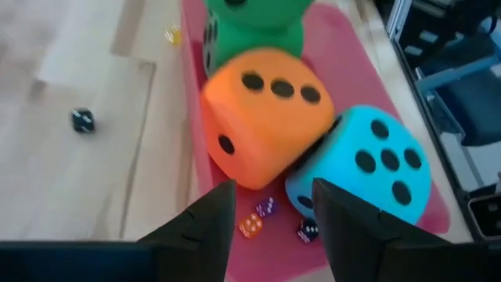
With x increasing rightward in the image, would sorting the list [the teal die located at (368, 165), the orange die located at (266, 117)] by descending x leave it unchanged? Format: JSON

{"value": "yes"}

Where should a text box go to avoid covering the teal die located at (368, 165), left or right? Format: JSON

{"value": "left"}

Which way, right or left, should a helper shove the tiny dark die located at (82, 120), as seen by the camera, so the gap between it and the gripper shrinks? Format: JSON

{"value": "right"}

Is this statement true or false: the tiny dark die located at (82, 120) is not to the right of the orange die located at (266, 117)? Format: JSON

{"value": "true"}

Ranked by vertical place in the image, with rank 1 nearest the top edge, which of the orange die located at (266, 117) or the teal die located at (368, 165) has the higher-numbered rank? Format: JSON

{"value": "the teal die"}

